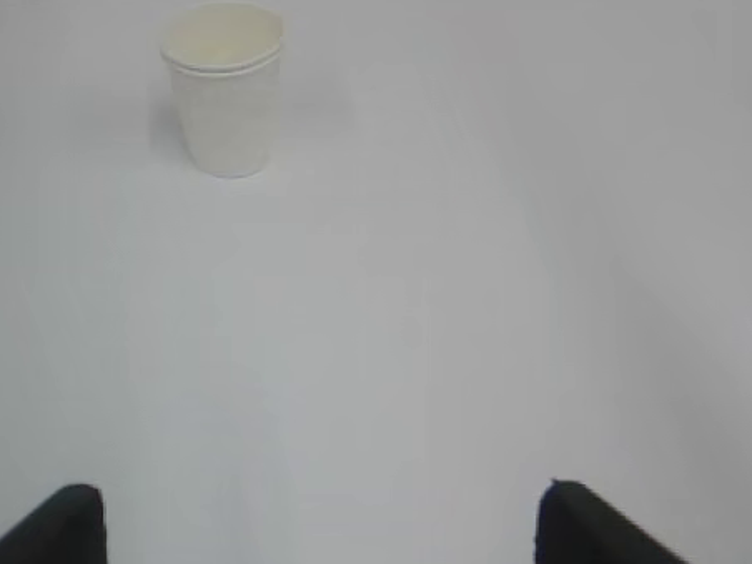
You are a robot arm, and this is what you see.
**To pick up the cup, how wide is it across?**
2.4 inches.

**The cup length?**
4.0 inches.

